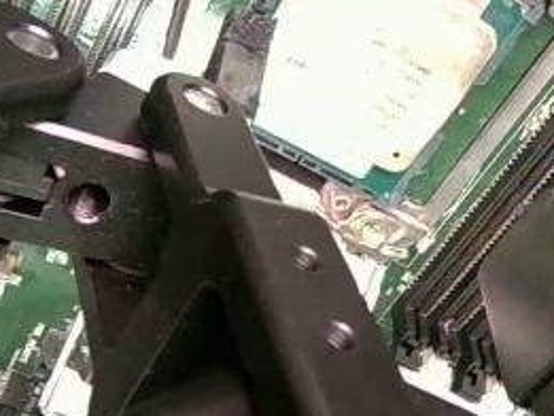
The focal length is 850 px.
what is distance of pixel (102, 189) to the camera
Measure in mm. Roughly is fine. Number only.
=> 112
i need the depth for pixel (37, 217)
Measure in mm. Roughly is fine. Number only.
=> 106
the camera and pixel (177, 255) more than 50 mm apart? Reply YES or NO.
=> YES.
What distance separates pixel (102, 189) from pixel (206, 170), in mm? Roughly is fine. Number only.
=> 16
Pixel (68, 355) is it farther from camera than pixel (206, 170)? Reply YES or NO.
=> YES.
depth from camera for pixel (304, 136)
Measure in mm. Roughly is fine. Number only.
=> 187
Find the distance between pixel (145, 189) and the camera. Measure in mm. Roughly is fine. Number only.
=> 112
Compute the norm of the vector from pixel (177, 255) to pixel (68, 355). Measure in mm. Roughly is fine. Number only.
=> 142
